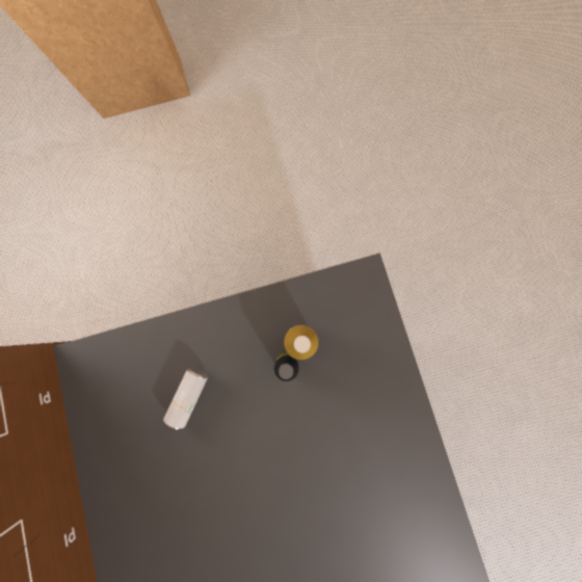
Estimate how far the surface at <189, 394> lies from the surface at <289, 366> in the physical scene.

approx. 0.260 m

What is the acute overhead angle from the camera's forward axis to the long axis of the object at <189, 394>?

approx. 26°

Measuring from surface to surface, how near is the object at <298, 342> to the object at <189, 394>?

approx. 0.209 m

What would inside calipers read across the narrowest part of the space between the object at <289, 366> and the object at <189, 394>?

approx. 0.169 m

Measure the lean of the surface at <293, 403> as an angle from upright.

approx. 90°

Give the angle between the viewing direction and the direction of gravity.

approx. 7°

